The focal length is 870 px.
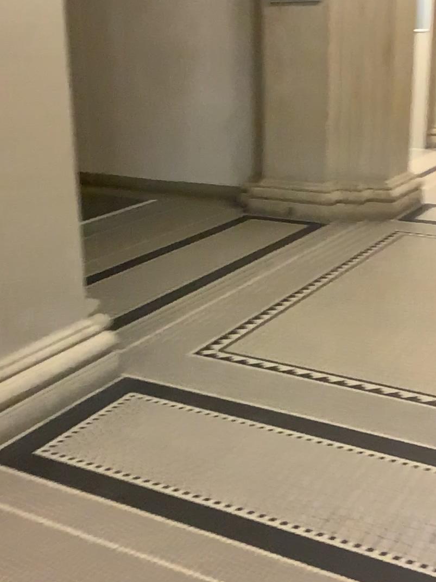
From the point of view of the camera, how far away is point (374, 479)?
9.58 ft

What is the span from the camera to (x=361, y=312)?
4.46m

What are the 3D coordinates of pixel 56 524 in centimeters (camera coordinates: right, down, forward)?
(-49, 71, 269)

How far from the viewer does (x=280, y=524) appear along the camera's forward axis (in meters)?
2.67

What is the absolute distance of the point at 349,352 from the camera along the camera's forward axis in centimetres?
397

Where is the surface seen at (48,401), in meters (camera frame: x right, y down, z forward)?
(-0.66, 0.43, 3.42)

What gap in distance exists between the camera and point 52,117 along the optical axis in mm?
3290

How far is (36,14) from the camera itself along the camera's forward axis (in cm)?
312

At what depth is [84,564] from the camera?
249 cm

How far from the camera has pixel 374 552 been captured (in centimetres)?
251

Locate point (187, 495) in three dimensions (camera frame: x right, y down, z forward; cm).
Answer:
(-10, 67, 284)

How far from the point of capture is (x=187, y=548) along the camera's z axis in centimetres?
256
